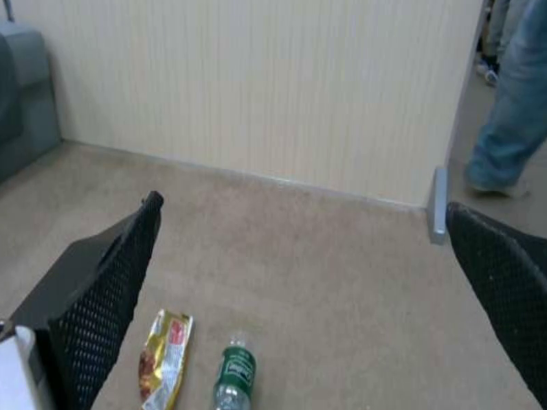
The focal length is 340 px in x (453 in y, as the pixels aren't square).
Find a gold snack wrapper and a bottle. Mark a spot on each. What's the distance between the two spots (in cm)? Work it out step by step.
Gold snack wrapper: pixel (163, 356), depth ≈ 57.7 cm
Bottle: pixel (231, 392), depth ≈ 49.2 cm
Gap in the image plane ≈ 13.1 cm
Depth gap = 57.7 − 49.2 = 8.5 cm
Total distance = √(gap in the image plane² + depth gap²) = √(13.1² + 8.5²) = 15.6 cm
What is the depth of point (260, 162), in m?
1.074
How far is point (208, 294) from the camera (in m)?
0.711
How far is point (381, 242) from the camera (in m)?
0.895
